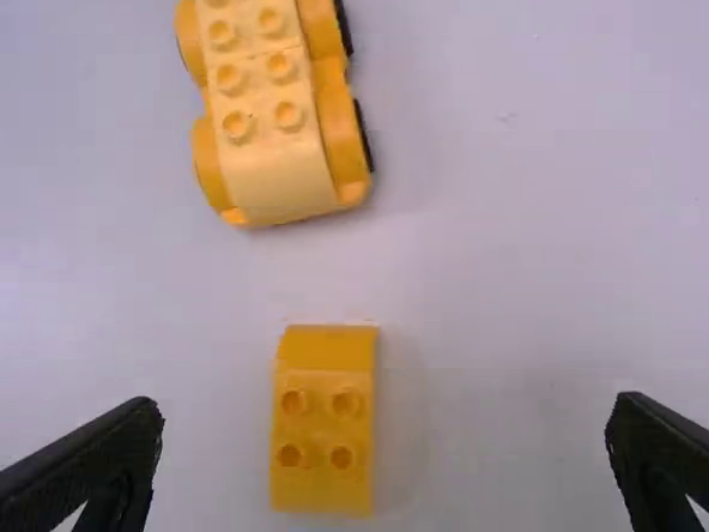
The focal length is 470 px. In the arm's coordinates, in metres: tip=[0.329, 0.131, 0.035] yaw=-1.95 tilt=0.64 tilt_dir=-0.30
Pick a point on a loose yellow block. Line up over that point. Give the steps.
Loose yellow block: pixel (325, 437)
Spot straight below the gripper: (400, 385)
Gap right in the picture ≈ -0.023 m
Gap up in the picture ≈ -0.013 m
Picture right, in the arm's axes = (cos(yaw), sin(yaw)) = (cos(-1.95), sin(-1.95)) = (-0.370, -0.929)
Picture up, in the arm's axes = (-sin(yaw), cos(yaw)) = (0.929, -0.370)
Move = gap right × picture right + gap up × picture up = -0.023 × (-0.370, -0.929) + (-0.013) × (0.929, -0.370) = (-0.004, 0.026) m
New position = tip + move = (0.329, 0.131) + (-0.004, 0.026) = (0.325, 0.157) m
Length of the move = √((-0.004)² + 0.026²) = 0.026 m
Lined up to begin with (within 0.02 m)? 0.026 ≥ 0.02, so no
